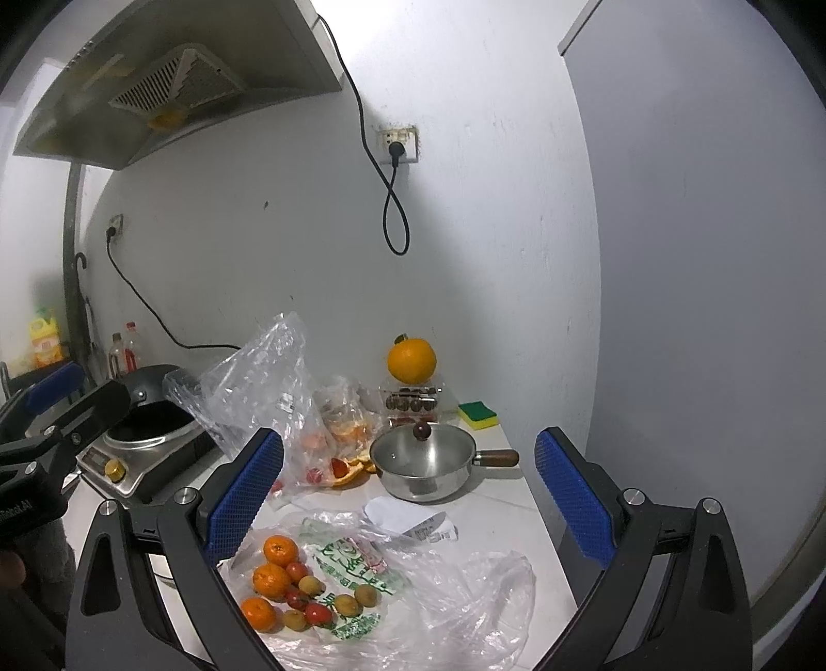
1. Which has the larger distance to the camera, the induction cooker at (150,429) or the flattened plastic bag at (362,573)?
The induction cooker
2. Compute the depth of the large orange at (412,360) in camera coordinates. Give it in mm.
592 mm
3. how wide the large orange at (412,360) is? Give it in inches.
3.8 in
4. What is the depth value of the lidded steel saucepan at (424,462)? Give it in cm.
49.5 cm
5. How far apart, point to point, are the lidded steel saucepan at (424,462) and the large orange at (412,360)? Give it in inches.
7.5 in
